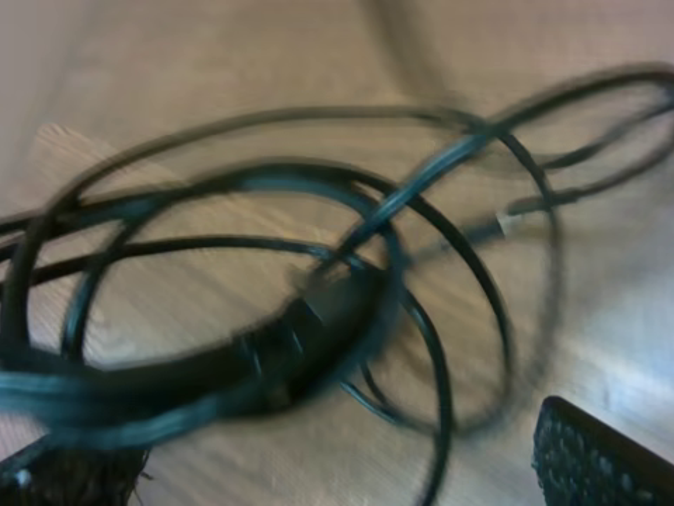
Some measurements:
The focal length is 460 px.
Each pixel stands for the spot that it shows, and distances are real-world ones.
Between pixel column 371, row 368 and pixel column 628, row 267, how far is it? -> 14.9 cm
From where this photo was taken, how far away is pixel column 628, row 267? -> 21.6 cm
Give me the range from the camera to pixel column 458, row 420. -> 24.0 cm
